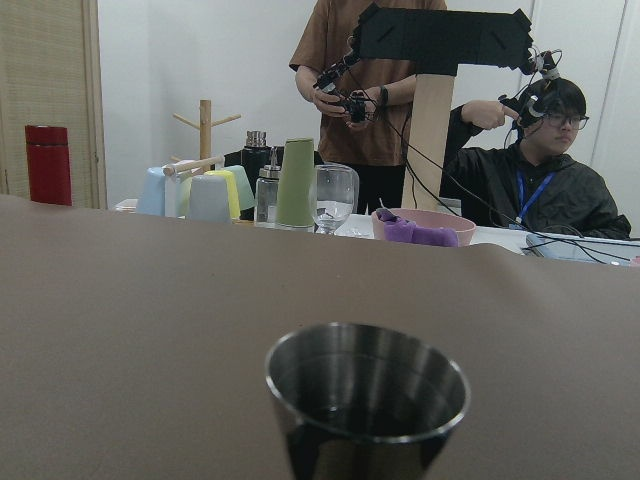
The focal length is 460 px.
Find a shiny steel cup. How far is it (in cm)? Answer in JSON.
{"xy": [370, 402], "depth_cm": 13.3}
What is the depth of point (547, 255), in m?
0.972
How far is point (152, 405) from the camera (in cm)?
27.7
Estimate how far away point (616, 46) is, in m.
2.291
